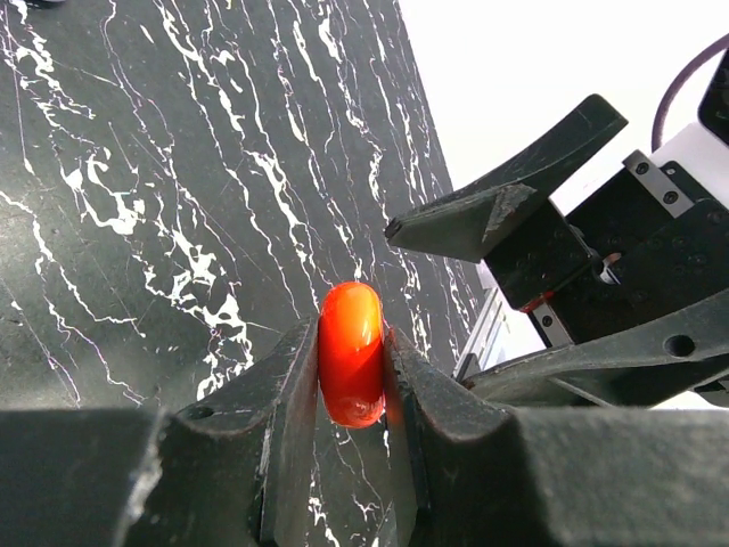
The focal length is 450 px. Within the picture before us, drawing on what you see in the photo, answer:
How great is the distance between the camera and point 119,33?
24.7 centimetres

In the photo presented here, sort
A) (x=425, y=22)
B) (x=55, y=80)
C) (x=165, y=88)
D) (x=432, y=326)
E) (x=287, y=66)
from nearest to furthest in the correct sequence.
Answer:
(x=55, y=80), (x=165, y=88), (x=287, y=66), (x=432, y=326), (x=425, y=22)

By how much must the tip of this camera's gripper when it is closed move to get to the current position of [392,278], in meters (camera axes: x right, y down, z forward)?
(0.040, -0.017, 0.328)

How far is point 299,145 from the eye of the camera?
37.3 centimetres

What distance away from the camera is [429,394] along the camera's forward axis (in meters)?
0.086

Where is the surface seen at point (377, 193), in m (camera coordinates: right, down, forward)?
(0.023, -0.089, 0.478)

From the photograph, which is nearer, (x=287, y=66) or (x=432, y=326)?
(x=287, y=66)

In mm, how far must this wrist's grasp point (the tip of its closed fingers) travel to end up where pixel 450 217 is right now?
90

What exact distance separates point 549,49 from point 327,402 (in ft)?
2.076

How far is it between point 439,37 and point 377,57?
0.582 ft

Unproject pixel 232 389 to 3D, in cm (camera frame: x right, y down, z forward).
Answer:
(-2.4, 2.2, 8.8)

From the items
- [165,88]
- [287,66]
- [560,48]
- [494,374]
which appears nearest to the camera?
[494,374]

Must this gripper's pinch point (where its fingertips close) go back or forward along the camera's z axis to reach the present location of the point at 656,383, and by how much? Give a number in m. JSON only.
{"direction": "forward", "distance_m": 0.023}

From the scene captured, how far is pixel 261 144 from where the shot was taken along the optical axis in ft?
1.095

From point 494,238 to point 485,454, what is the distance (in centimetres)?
21.3

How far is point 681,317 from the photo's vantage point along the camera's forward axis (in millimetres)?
161

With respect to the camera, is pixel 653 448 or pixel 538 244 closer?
pixel 653 448

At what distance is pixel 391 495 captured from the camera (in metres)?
0.413

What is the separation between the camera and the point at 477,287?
28.54 inches

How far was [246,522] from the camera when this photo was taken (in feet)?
0.202

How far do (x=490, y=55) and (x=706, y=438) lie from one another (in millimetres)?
700

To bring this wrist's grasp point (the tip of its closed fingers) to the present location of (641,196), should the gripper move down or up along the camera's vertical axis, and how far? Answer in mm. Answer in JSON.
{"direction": "up", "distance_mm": 57}

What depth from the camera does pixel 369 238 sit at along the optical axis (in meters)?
0.449

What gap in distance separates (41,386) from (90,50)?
0.562ft

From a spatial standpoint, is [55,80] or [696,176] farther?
[55,80]

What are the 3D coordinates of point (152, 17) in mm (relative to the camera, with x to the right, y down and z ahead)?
(-124, -157, 267)

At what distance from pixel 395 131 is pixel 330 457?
37.9 centimetres
